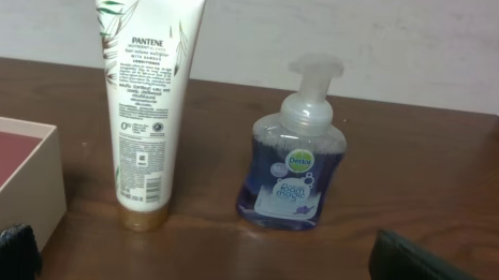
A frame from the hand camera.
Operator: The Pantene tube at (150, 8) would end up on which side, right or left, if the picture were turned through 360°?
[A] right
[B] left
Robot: B
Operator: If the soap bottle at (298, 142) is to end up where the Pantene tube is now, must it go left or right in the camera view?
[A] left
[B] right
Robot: A
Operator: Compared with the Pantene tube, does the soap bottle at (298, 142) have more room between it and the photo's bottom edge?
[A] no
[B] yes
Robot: A
